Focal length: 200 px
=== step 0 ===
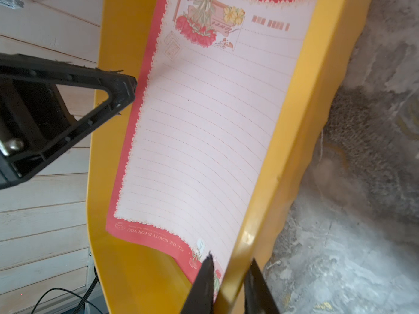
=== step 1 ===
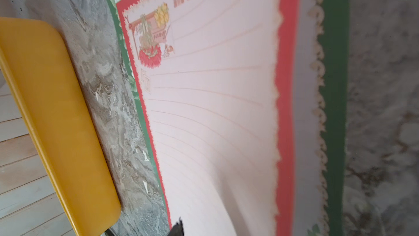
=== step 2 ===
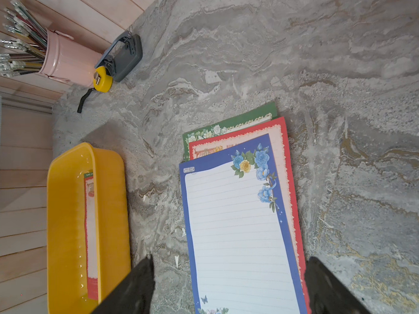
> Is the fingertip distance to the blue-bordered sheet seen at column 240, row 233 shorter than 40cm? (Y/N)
Y.
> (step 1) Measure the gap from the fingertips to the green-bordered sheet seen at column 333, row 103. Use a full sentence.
The distance from the fingertips to the green-bordered sheet seen at column 333, row 103 is 7.5cm.
